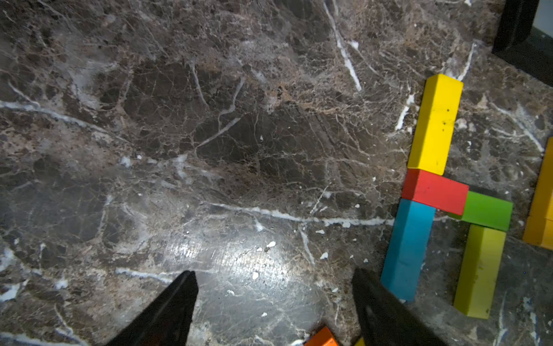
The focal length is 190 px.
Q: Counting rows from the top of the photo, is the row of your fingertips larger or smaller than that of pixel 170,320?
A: Smaller.
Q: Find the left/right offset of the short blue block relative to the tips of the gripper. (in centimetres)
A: Right: 12.9 cm.
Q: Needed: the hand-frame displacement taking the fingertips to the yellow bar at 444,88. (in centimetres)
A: Right: 16.9 cm; up: 6.8 cm; forward: 14.0 cm.
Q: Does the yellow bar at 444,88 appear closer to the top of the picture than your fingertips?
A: Yes.
